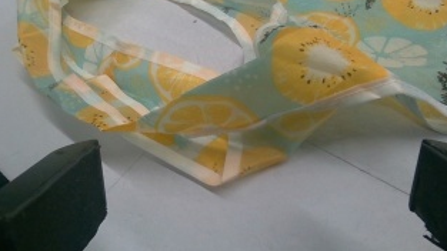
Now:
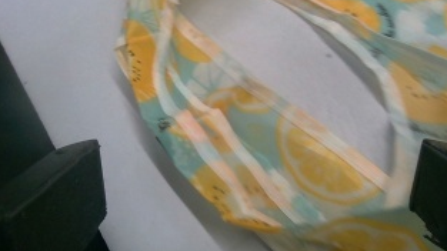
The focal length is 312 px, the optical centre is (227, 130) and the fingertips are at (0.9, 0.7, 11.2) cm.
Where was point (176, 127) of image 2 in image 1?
[63, 85]
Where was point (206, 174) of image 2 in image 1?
[88, 110]
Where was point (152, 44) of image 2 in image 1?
[43, 38]
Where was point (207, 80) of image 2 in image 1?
[95, 57]
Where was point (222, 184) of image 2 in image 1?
[101, 113]
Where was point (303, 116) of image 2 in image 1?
[165, 56]
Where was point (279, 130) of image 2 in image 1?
[151, 74]
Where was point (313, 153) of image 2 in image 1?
[177, 80]
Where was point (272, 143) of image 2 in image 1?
[149, 86]
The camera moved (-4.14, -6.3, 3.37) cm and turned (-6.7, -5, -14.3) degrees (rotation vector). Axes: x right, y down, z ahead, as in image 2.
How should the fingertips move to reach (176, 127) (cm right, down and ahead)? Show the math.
Match in image 1: (63, 85)
Lens distortion: small
Corrected for the turn = (63, 85) rotated by (6.7, 5, 14.3) degrees = (112, 14)
Parallax in y = 14 − 127 = -113 px
Pixels from centre = 14 − 130 = -116 px
Depth = (focal length × move down − pixels from centre × move ahead) / parallax = (312 × (-6.3) − (-116) × 3.37) / (-113) = (-1965.6 − (-390.92)) / (-113) = -1574.68 / (-113) = 13.9 cm
Right of the camera = (x − centre x) × depth / focal length = (176 − 227) × 13.9 / 312 = -2.3 cm
Down from the camera = (y − centre y) × depth / focal length = (127 − 130) × 13.9 / 312 = -0.1 cm
From the fingertips = (right, down, depth) − fingertips = (-2.3, -0.1, 13.9) − (0.9, 0.7, 11.2) = (-3.2, -0.8, 2.7) cm
Is that point where the fingertips would close? no
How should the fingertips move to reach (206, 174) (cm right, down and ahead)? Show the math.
Match in image 1: (88, 110)
Lens distortion: small
Corrected for the turn = (88, 110) rotated by (6.7, 5, 14.3) degrees = (130, 44)
Parallax in y = 44 − 174 = -130 px
Pixels from centre = 44 − 130 = -86 px
Depth = (focal length × move down − pixels from centre × move ahead) / parallax = (312 × (-6.3) − (-86) × 3.37) / (-130) = (-1965.6 − (-289.82)) / (-130) = -1675.78 / (-130) = 12.9 cm
Right of the camera = (x − centre x) × depth / focal length = (206 − 227) × 12.9 / 312 = -0.9 cm
Down from the camera = (y − centre y) × depth / focal length = (174 − 130) × 12.9 / 312 = 1.8 cm
From the fingertips = (right, down, depth) − fingertips = (-0.9, 1.8, 12.9) − (0.9, 0.7, 11.2) = (-1.8, 1.1, 1.7) cm
Is that point where the fingertips would close? maybe
